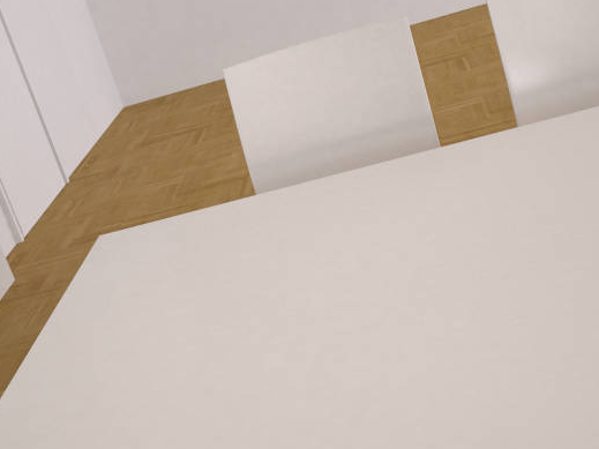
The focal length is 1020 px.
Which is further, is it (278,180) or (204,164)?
(204,164)

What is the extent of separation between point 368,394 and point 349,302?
0.92 ft

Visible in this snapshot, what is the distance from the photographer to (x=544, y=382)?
4.15 ft

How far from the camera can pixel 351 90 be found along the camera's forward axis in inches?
99.9

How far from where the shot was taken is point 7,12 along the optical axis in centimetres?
551

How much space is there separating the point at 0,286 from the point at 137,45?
10.2 feet

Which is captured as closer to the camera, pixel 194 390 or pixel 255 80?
pixel 194 390

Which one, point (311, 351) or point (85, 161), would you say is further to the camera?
point (85, 161)

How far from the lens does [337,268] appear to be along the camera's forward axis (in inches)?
68.9

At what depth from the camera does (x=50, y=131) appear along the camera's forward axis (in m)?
5.71

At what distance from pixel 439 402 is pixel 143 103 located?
6044mm

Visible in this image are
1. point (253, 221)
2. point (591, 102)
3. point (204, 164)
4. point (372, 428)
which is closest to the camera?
point (372, 428)

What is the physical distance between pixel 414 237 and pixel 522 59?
0.86 meters

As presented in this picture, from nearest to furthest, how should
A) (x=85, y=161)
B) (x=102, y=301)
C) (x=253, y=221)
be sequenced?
(x=102, y=301) < (x=253, y=221) < (x=85, y=161)

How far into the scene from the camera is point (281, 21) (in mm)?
6895

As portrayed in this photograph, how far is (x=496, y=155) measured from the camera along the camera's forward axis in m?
2.03

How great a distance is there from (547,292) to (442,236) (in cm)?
31

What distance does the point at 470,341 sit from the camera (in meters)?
1.40

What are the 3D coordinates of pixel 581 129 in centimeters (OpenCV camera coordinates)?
(55, -18, 202)

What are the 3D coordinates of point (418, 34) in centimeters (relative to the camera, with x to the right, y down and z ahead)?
(75, -121, 655)

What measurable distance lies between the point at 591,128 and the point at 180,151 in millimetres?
3802

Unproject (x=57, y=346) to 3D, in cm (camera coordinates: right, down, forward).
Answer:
(-43, 22, 178)

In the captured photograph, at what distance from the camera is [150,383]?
1.55 metres
